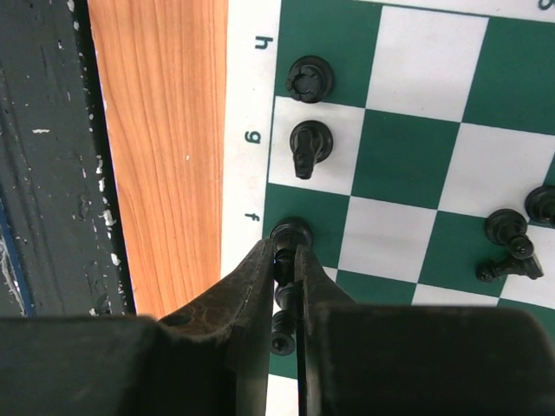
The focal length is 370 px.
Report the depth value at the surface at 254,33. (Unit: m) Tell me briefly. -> Close to 0.143 metres.
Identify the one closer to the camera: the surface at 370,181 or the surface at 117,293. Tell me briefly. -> Looks like the surface at 370,181.
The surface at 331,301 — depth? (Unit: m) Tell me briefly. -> 0.086 metres from the camera.
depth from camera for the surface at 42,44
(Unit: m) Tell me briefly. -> Looks like 0.165 metres.
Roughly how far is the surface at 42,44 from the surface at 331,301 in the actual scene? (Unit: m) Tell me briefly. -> My estimate is 0.166 metres.
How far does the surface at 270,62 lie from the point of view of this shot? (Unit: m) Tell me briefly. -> The depth is 0.146 metres.
